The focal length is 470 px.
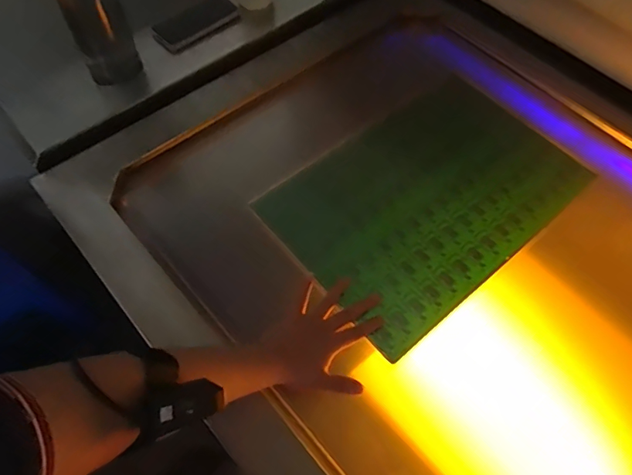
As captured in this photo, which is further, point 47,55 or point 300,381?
point 47,55

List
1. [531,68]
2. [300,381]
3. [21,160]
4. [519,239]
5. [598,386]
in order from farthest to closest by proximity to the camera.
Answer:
[21,160] > [531,68] > [598,386] > [519,239] > [300,381]

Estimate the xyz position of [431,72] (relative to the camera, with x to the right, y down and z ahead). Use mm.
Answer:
(226, -322, 920)

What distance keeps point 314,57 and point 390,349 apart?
554mm

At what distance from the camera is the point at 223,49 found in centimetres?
86.7

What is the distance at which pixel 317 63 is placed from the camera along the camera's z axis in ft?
2.87

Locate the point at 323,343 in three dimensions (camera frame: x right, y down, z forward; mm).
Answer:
(9, 137, 609)

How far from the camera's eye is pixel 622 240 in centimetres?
93.9

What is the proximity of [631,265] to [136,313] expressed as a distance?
2.986ft

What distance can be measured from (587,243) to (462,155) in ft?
1.27

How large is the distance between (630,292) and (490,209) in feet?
1.32

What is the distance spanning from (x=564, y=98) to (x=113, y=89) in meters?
0.88

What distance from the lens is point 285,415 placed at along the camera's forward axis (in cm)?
56.1

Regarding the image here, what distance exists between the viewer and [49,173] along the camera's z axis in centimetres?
71.3

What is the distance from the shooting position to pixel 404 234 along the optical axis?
2.358ft

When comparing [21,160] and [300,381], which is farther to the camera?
[21,160]

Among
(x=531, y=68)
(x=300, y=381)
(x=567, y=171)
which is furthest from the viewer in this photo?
(x=531, y=68)

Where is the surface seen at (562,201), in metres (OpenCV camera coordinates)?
(0.397, -0.058, 0.757)

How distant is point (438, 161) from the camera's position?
2.614 feet

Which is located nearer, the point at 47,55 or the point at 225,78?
the point at 225,78

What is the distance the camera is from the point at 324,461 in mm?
555

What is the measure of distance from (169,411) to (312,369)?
0.832 ft

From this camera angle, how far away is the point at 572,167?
795 millimetres
